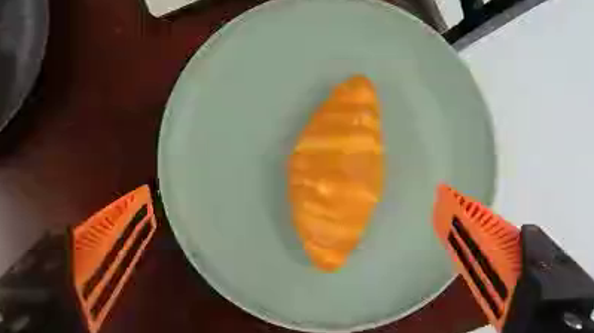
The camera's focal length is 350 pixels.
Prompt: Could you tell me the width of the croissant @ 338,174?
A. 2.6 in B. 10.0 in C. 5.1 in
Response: A.

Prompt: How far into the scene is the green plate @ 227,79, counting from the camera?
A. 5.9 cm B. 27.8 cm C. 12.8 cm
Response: B.

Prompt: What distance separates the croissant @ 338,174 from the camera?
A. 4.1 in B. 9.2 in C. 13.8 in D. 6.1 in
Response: B.

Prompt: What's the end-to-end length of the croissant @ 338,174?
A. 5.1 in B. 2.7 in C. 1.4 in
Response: A.

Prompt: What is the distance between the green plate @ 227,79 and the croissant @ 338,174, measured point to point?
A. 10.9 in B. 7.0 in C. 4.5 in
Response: C.

